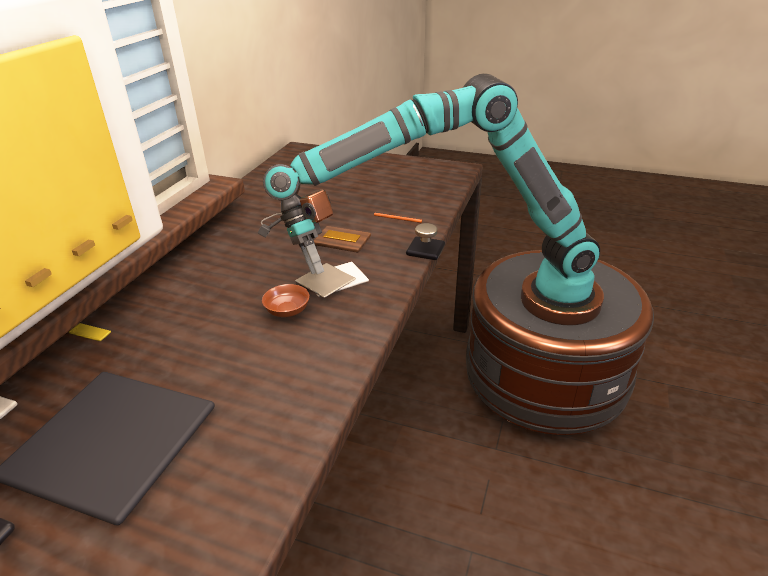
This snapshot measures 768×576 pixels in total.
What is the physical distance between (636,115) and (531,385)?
257.6 centimetres

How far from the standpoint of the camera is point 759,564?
158.9cm

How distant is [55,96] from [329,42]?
5.800 ft

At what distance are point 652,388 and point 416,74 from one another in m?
2.566

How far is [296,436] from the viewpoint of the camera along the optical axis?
102.2 cm

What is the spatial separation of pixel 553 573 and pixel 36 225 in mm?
1524

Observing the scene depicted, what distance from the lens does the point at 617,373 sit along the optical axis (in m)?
1.786

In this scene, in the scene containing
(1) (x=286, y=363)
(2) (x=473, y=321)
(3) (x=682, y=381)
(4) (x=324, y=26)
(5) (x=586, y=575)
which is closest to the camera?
(1) (x=286, y=363)

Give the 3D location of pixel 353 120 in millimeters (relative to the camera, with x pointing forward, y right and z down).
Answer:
(2892, -156, -859)

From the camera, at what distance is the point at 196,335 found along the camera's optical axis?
1.262 m

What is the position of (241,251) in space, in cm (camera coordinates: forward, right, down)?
(155.8, -39.4, -10.1)

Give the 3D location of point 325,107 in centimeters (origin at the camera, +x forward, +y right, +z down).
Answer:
(255.5, -26.5, -81.8)

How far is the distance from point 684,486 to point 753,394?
1.923 ft

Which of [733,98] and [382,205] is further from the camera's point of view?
[733,98]

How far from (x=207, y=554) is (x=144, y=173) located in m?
0.748

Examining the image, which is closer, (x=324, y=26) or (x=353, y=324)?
(x=353, y=324)

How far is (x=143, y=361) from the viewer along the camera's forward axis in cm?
119.4

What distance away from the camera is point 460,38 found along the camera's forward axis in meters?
3.736

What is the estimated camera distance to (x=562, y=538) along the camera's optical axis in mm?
1661

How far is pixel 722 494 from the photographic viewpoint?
1774mm

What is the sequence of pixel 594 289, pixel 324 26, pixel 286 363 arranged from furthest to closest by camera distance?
pixel 324 26 → pixel 594 289 → pixel 286 363

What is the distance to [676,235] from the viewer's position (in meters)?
3.102

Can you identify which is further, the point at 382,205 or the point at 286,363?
the point at 382,205
